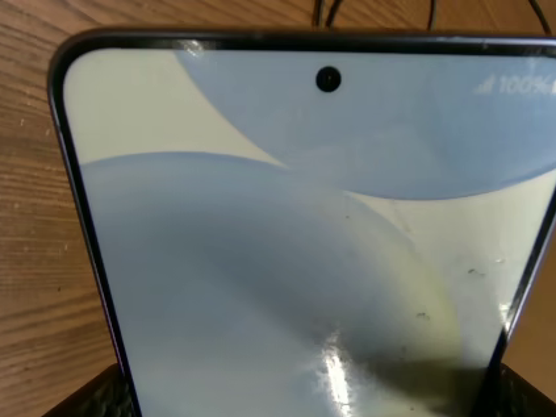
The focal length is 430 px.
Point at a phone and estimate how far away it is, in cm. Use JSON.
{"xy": [320, 172], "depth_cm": 6.5}
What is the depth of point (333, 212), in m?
0.068
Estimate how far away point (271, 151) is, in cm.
6.3
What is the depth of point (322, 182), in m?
0.065
